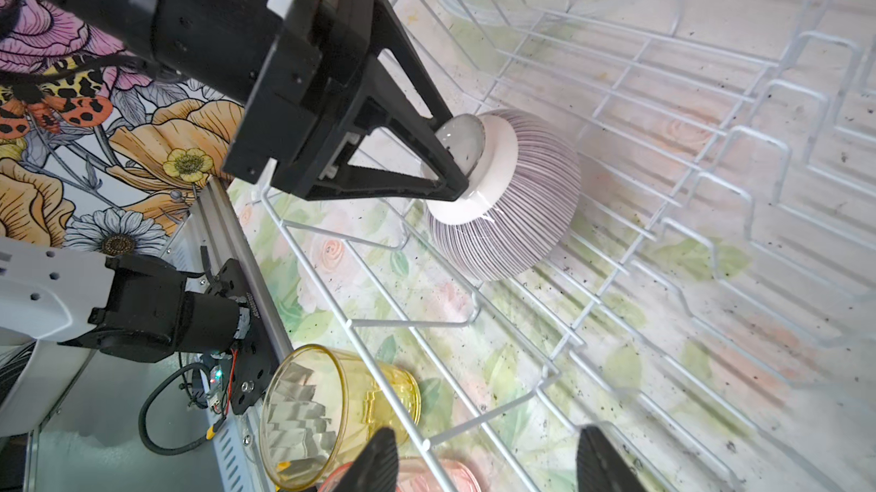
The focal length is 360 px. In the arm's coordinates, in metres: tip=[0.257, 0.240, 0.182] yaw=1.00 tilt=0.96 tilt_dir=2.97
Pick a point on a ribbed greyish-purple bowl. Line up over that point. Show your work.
Ribbed greyish-purple bowl: pixel (517, 210)
Spot straight below the gripper: (611, 417)
Error right in the image ≈ -0.021 m
Error up in the image ≈ 0.103 m
Image right, in the arm's axes = (cos(yaw), sin(yaw)) = (cos(1.00), sin(1.00)) = (0.540, 0.841)
Image up, in the arm's axes = (-sin(yaw), cos(yaw)) = (-0.841, 0.540)
Move = error right × image right + error up × image up = -0.021 × (0.540, 0.841) + 0.103 × (-0.841, 0.540) = (-0.098, 0.038) m
Target = tip + move = (0.257, 0.240) + (-0.098, 0.038) = (0.159, 0.278) m
Distance to move = √((-0.098)² + 0.038²) = 0.105 m
Already lined up (within 0.02 m)? 0.105 ≥ 0.02, so no
